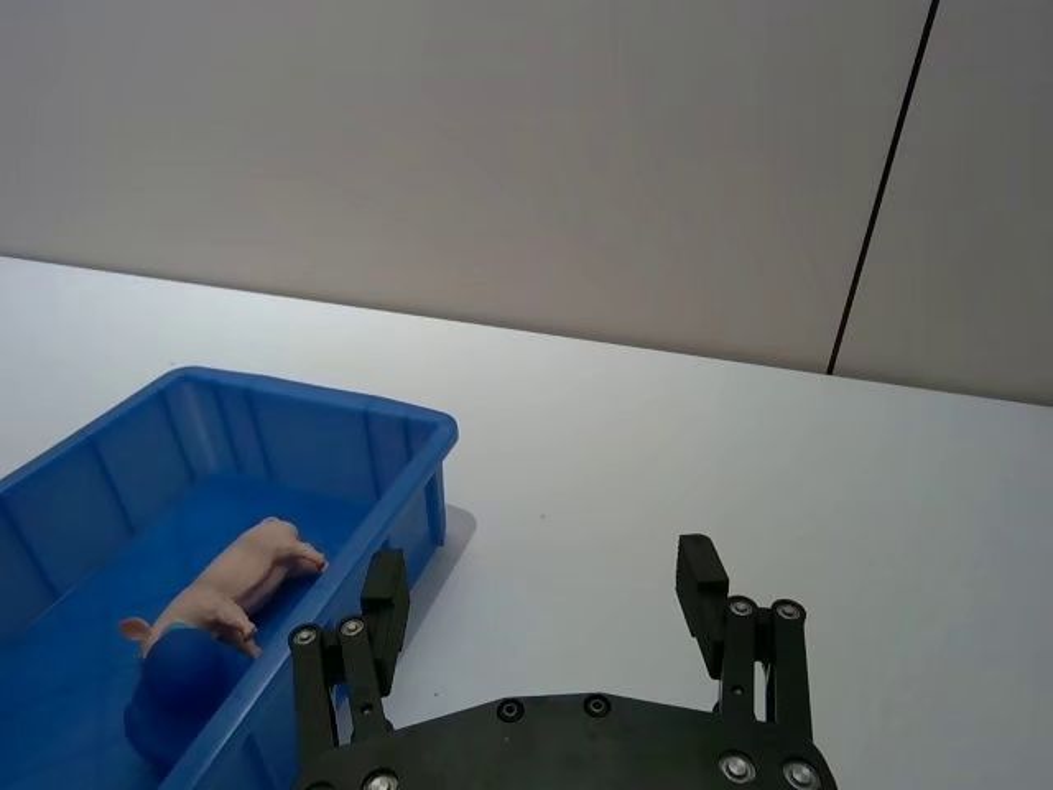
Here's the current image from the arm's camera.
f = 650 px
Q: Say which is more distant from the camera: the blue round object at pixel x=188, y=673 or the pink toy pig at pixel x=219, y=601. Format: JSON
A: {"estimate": "pink toy pig"}
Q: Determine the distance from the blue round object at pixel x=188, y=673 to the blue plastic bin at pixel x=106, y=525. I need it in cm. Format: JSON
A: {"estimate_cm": 13.1}
